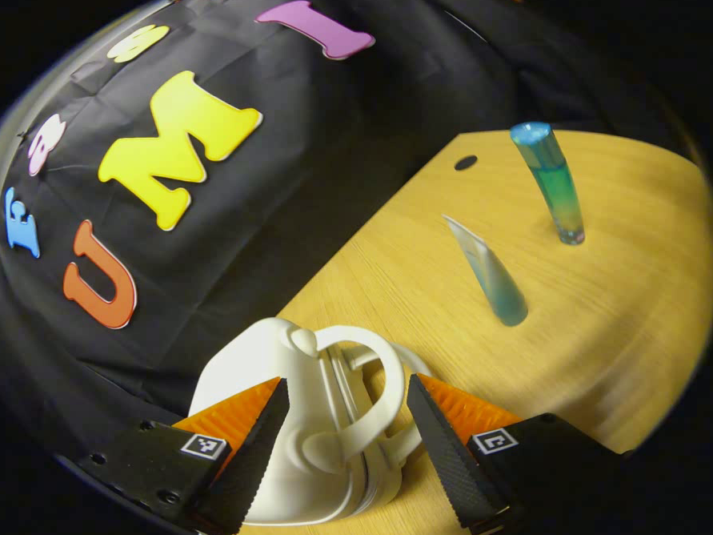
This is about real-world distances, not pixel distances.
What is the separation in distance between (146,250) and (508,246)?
0.654 m

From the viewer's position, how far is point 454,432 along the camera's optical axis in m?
0.071

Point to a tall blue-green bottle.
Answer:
(552, 182)

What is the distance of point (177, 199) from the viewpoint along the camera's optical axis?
1.266 ft

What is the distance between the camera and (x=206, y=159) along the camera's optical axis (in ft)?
1.220

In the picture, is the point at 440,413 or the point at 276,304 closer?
the point at 440,413

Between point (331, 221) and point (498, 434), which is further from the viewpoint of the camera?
point (331, 221)

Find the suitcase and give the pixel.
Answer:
[311,430]

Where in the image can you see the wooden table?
(607, 342)

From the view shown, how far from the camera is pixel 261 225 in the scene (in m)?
0.475

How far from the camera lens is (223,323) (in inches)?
21.14

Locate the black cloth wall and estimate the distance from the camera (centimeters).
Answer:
[287,246], 51.2 centimeters

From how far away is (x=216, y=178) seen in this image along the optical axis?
38.9 cm

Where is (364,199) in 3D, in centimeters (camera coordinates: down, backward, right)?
(-16.5, -52.1, 1.8)

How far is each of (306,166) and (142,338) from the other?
2.149 feet

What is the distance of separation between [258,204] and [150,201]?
239 mm

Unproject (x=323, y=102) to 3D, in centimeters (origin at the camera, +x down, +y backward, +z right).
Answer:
(-36.9, -39.8, -6.2)

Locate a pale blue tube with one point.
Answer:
(491, 274)

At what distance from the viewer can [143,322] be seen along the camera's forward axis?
0.464 meters

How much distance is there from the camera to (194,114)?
0.323 m

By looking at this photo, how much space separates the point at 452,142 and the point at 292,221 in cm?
43.4

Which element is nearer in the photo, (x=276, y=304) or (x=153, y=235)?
(x=153, y=235)
